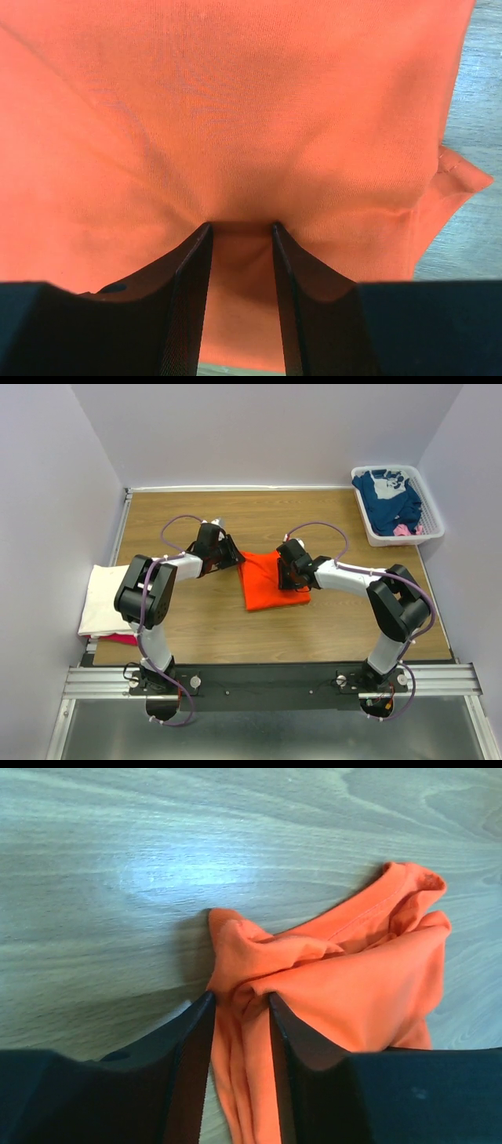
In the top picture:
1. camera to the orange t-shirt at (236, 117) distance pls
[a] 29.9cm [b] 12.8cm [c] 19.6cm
[b] 12.8cm
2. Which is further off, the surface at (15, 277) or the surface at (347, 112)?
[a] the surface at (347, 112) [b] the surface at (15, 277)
[b] the surface at (15, 277)
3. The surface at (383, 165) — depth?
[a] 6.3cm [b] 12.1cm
[b] 12.1cm
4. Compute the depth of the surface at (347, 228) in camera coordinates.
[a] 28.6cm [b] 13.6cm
[b] 13.6cm
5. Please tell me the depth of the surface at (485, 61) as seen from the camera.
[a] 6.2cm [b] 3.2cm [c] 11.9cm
[c] 11.9cm
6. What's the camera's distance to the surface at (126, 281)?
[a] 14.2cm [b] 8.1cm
[b] 8.1cm
